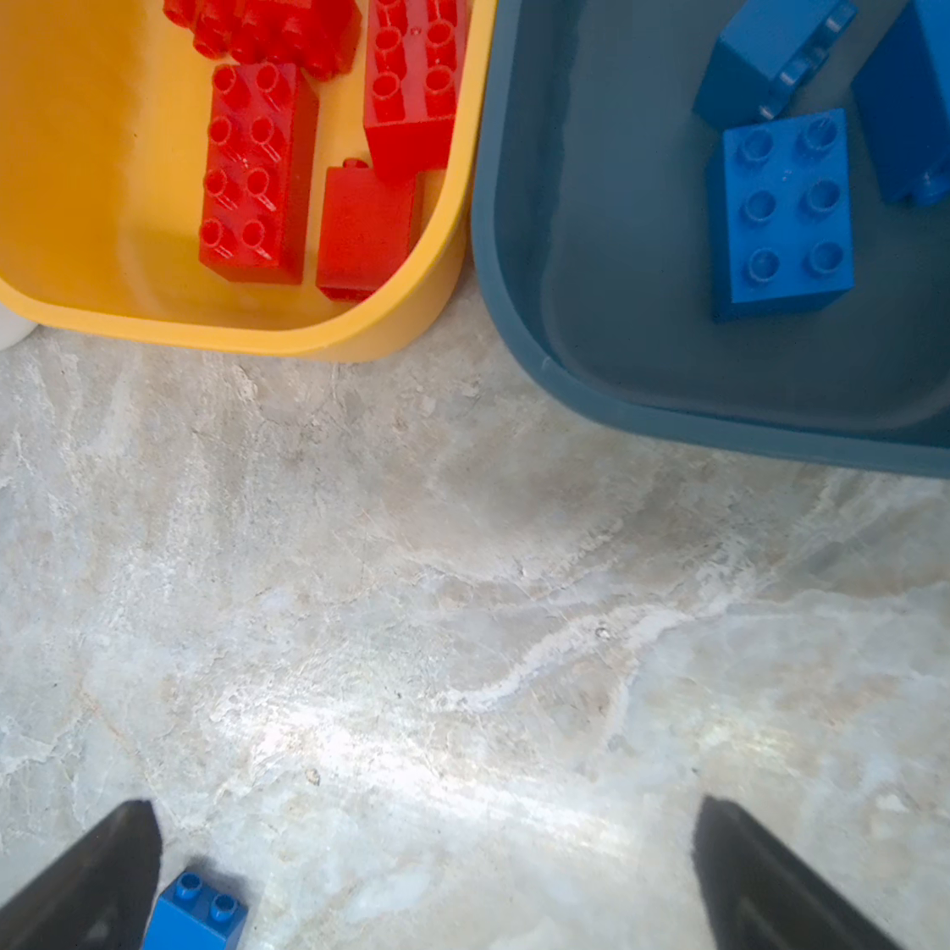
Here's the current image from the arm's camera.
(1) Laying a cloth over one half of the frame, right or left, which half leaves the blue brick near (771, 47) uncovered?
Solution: Left
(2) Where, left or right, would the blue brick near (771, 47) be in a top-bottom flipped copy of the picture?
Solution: Right
